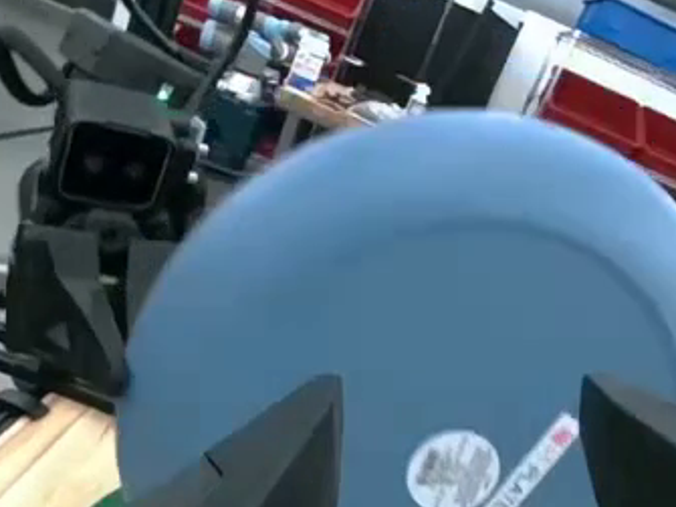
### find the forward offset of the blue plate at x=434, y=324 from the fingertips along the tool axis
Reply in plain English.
Roughly 12.5 cm ahead of the tips.

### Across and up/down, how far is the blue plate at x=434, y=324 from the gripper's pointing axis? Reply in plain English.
It's 0.3 cm right and 4.2 cm down in the gripper's frame.

